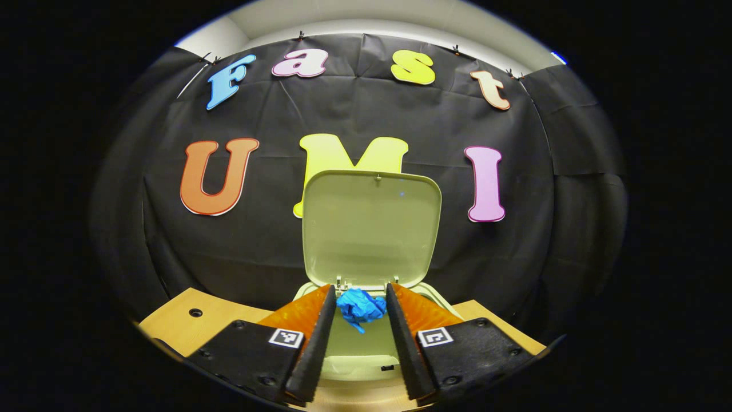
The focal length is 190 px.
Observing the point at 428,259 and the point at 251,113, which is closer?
the point at 428,259

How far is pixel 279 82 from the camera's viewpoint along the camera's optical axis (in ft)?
1.43

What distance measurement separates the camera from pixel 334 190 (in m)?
0.21

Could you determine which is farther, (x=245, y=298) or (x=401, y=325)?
(x=245, y=298)

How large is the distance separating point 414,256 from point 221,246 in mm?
551

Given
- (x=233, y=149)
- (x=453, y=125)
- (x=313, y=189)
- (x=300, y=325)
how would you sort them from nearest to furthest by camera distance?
(x=300, y=325)
(x=313, y=189)
(x=233, y=149)
(x=453, y=125)

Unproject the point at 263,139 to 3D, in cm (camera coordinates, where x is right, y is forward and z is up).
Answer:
(-30.1, 45.7, 24.5)

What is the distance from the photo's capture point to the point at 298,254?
48.9 centimetres

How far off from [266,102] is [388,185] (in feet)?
1.84

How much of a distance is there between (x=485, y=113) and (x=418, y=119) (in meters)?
0.32

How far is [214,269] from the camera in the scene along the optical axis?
431mm

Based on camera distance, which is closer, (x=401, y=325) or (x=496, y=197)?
(x=401, y=325)

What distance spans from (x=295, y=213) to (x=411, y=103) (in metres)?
0.58

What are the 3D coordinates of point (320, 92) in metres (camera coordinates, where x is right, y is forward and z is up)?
(-0.140, 0.476, 0.444)

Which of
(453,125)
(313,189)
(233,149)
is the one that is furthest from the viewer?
(453,125)

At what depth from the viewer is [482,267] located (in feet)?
1.75

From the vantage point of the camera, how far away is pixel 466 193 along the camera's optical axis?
0.55 m

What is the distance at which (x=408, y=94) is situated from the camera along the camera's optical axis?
532 millimetres

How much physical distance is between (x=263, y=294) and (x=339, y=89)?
809 mm

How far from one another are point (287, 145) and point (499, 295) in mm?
991

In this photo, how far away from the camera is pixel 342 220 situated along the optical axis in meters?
0.22

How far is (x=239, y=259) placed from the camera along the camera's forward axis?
1.478 feet

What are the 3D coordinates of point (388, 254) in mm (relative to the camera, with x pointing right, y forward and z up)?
(34, 229, -64)
